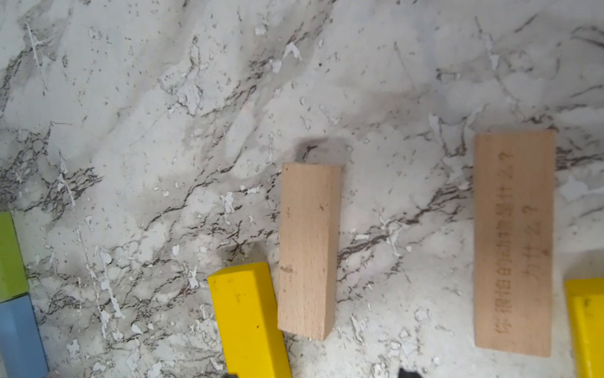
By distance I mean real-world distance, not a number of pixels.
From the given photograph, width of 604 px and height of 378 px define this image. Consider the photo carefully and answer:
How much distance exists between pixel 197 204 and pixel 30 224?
0.161m

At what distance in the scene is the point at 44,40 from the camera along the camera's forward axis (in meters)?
0.239

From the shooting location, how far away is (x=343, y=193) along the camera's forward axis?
16.3 cm

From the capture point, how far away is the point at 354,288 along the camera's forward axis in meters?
0.165

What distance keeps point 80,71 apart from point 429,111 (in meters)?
0.215

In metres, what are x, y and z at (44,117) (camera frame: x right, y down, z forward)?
(-0.177, -0.045, 0.246)

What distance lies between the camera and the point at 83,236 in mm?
242

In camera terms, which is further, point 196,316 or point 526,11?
point 196,316

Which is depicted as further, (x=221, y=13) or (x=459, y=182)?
(x=221, y=13)

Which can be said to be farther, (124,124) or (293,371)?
(124,124)

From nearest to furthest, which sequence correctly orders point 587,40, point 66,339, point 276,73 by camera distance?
point 587,40 → point 276,73 → point 66,339

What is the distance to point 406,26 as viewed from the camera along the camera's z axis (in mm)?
144

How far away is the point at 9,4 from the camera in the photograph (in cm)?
25.1

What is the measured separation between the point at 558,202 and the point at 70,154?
0.908ft

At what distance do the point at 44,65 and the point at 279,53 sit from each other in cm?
17.9

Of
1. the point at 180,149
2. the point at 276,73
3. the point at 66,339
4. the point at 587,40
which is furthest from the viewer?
the point at 66,339

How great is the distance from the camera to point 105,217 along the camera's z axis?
9.10 inches

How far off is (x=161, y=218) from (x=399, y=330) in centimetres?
14.6

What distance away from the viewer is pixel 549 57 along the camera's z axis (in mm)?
125

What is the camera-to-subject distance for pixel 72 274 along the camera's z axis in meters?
0.252

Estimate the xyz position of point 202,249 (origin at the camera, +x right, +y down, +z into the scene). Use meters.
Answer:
(-0.057, 0.033, 0.201)

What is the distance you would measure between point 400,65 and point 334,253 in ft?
0.271

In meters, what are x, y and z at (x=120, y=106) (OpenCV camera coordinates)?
(-0.110, -0.047, 0.216)
